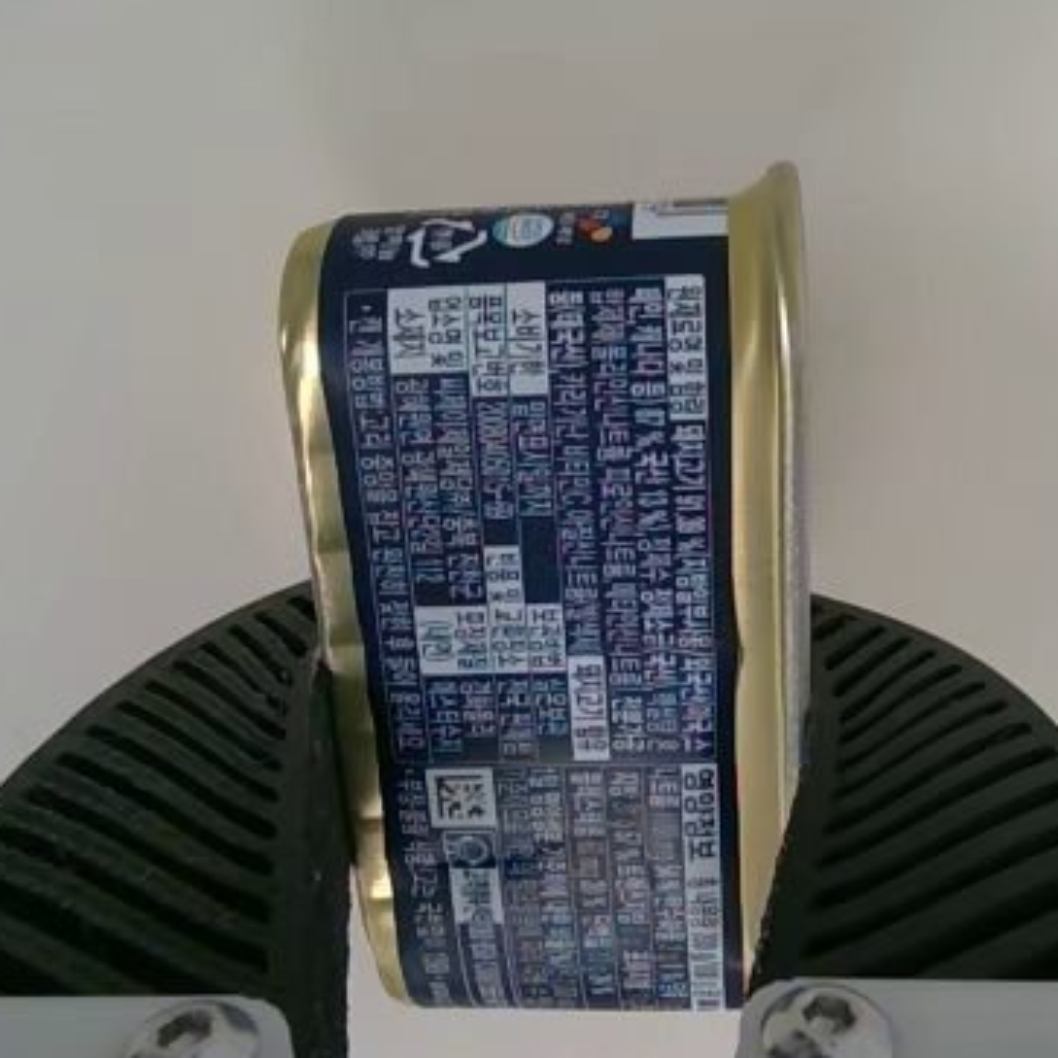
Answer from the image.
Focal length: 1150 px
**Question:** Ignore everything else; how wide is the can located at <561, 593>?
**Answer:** 4.5 cm

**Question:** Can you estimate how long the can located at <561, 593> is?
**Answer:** 7.8 cm

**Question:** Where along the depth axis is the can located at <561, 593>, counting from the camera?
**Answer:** 10.4 cm

